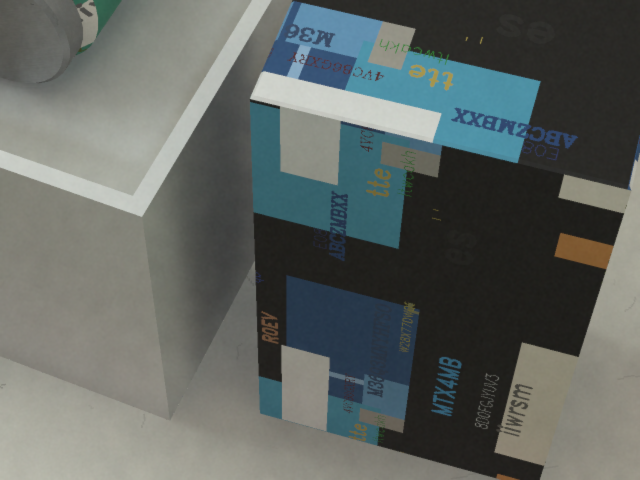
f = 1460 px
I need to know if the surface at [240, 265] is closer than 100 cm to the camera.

Yes

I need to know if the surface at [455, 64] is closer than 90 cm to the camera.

Yes

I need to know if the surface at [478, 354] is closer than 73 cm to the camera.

Yes

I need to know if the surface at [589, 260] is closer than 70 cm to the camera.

Yes

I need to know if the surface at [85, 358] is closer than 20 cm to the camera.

No

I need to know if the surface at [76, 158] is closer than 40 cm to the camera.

No

